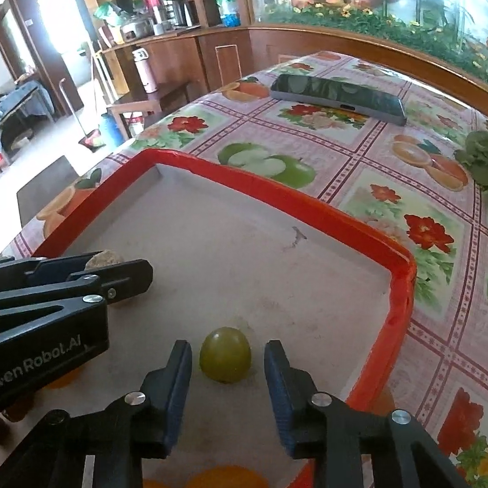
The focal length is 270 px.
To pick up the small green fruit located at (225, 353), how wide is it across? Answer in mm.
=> Side to side, the width of the small green fruit located at (225, 353) is about 23 mm.
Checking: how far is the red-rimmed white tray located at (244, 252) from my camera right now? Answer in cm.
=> From the lens, the red-rimmed white tray located at (244, 252) is about 16.0 cm away.
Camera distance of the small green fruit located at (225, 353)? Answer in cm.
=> From the lens, the small green fruit located at (225, 353) is about 11.5 cm away.
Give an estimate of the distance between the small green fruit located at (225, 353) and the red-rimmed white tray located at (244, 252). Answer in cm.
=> Between the small green fruit located at (225, 353) and the red-rimmed white tray located at (244, 252), the distance is 6.7 cm.
